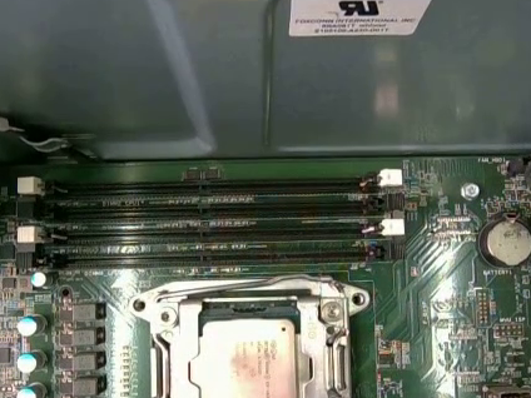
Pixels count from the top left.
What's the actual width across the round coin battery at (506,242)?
approximately 0.024 meters
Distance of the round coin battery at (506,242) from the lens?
approximately 0.213 meters
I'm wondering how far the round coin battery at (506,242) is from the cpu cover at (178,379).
approximately 0.151 meters
